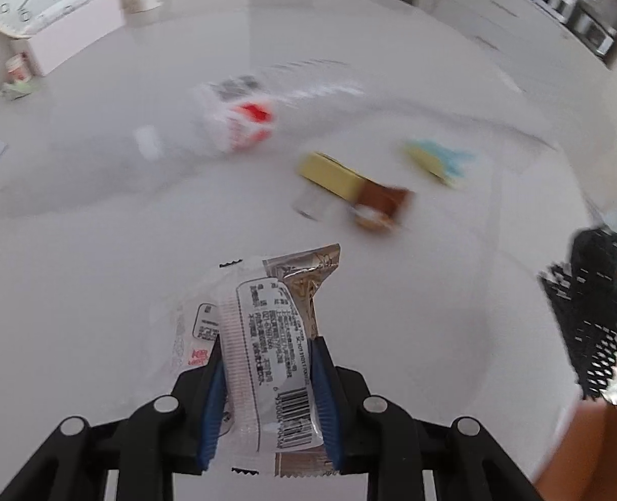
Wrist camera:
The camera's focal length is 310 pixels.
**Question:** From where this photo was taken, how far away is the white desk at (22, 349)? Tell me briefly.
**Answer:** Close to 163mm.

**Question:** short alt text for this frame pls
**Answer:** Gripper closing on a packet, white tabletop

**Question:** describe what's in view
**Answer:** A black and blue gripper is around a printed packet over a white table, with a clear bottle, a few small colourful items and a black perforated object further away.

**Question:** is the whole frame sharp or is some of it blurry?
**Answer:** The gripper and the packet it holds are fairly sharp, but the objects further back are blurred.

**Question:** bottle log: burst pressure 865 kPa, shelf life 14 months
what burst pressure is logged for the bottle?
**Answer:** 865 kPa

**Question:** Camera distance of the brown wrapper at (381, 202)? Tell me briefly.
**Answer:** Around 258mm.

